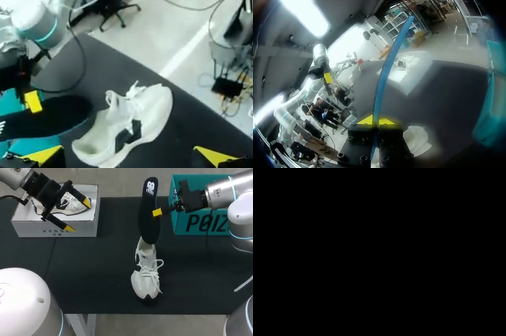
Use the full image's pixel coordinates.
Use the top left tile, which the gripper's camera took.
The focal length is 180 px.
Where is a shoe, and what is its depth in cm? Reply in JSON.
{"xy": [122, 126], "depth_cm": 39.9}
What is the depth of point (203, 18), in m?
1.760
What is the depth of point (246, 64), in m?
1.040
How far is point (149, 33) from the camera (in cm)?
201.6
